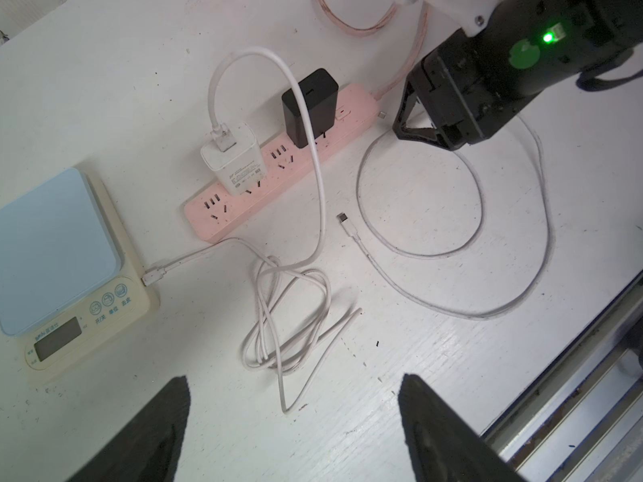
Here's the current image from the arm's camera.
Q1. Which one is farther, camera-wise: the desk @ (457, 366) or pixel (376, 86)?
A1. pixel (376, 86)

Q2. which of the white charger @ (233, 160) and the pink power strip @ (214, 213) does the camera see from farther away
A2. the pink power strip

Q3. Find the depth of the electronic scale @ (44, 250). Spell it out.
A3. twenty-four centimetres

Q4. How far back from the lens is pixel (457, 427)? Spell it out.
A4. seven centimetres

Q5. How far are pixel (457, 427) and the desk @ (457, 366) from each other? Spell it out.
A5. twenty-three centimetres

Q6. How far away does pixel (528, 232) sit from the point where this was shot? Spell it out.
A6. thirty centimetres

